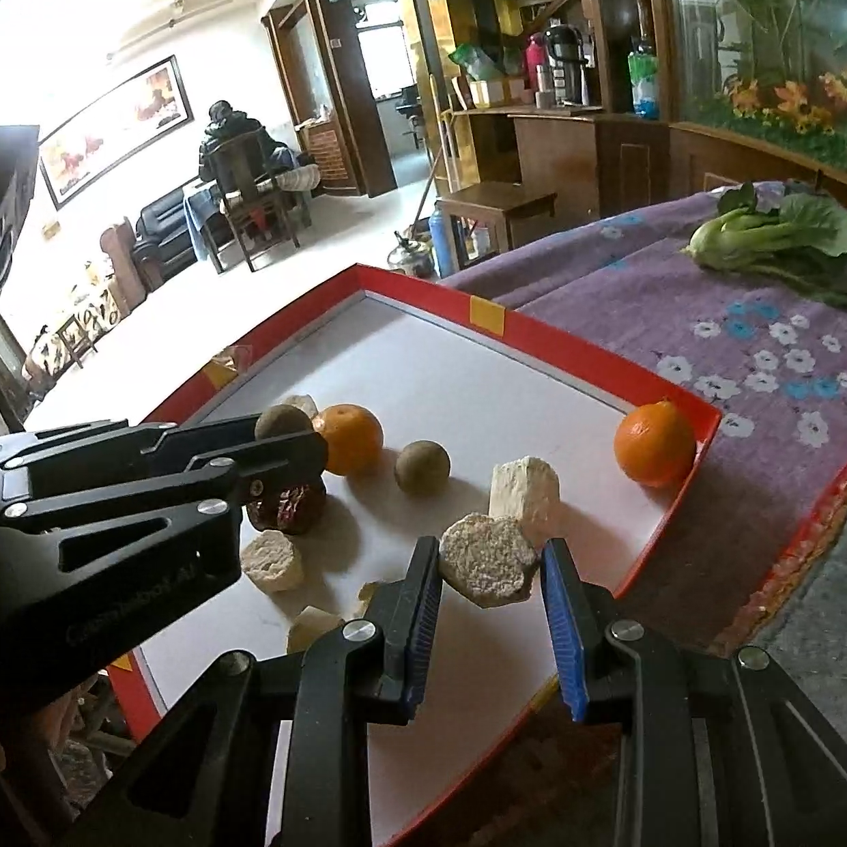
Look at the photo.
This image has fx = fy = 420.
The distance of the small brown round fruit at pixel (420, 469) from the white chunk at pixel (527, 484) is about 4.5 cm.
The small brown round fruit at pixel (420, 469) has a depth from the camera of 16.4 cm.
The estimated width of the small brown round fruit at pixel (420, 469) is 2.2 cm.
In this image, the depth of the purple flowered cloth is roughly 20.6 cm.
